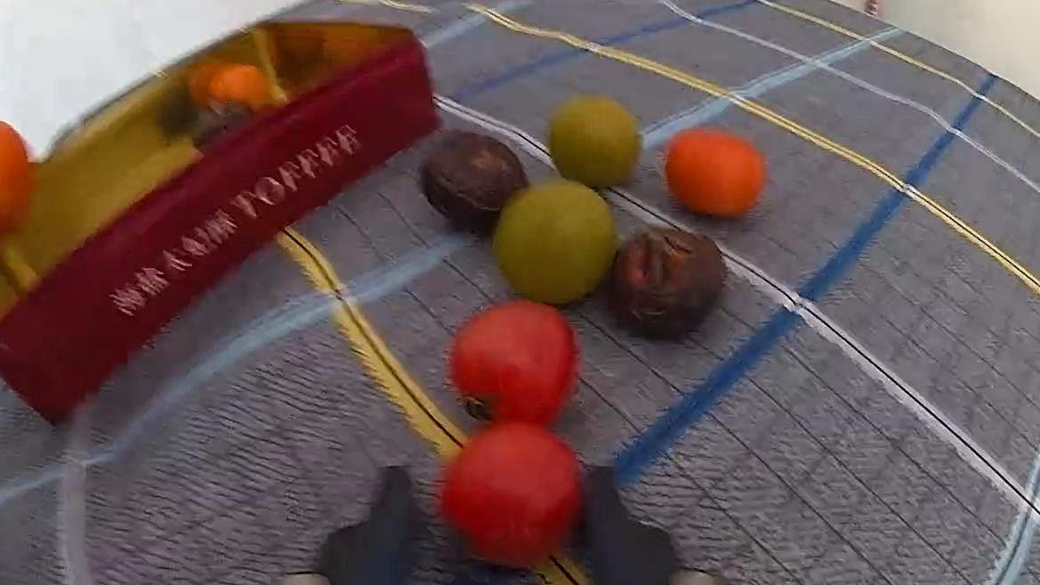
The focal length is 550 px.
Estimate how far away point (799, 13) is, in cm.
35.3
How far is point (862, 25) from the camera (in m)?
0.341
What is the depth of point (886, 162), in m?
0.204
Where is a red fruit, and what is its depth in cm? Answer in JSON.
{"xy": [511, 494], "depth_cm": 10.3}
